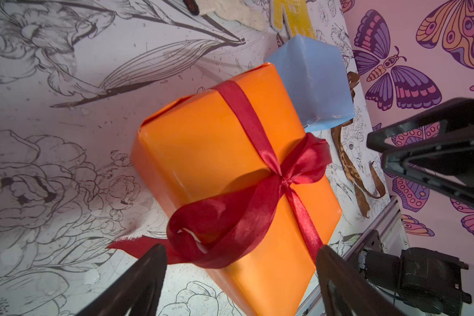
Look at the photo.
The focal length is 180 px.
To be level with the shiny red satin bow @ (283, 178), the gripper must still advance 6.1 centimetres.
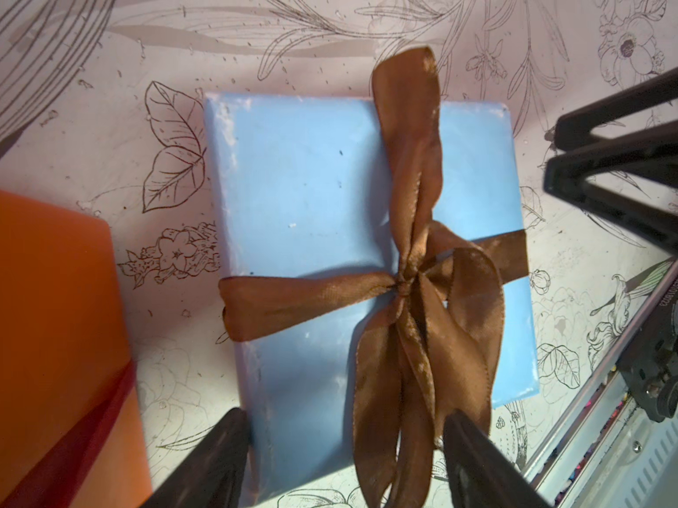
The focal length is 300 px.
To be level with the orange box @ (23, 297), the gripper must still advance 0.9 centimetres.
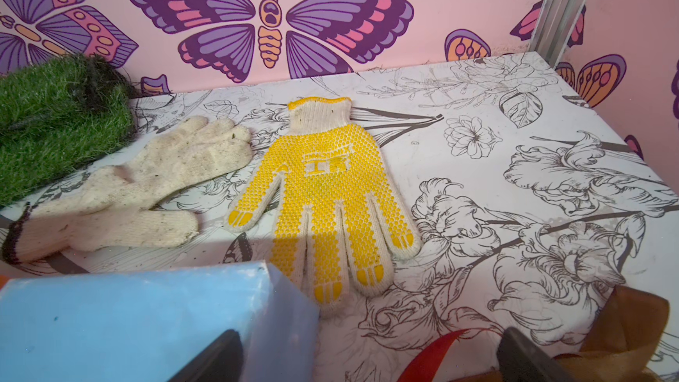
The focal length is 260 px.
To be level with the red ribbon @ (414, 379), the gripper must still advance 2.6 centimetres.
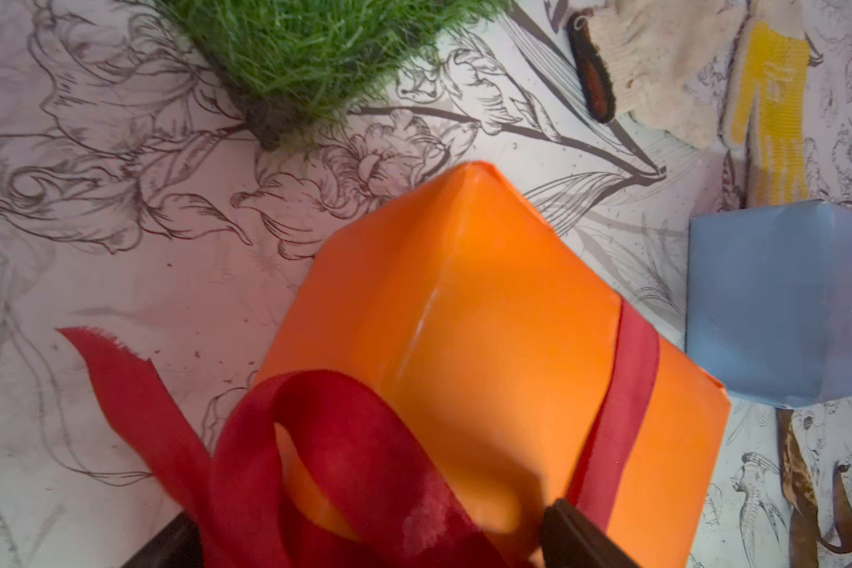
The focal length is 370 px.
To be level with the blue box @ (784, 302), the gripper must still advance 17.5 centimetres.
